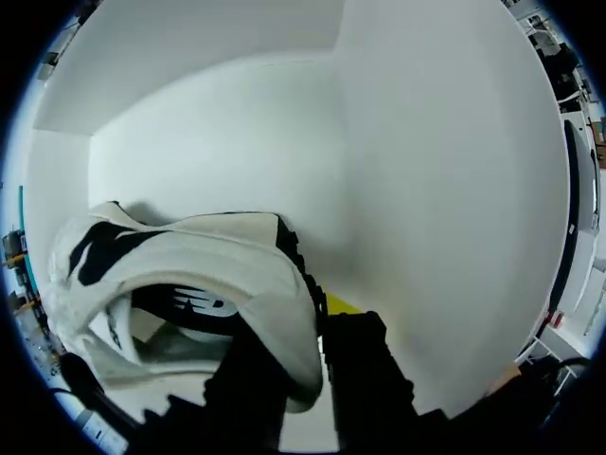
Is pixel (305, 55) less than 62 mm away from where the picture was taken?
no
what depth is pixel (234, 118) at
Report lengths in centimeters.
14.0 cm
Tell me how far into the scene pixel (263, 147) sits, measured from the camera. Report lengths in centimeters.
14.4 cm
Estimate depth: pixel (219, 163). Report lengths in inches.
5.8 in
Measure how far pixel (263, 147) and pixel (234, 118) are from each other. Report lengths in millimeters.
38 mm
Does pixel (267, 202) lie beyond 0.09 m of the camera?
yes
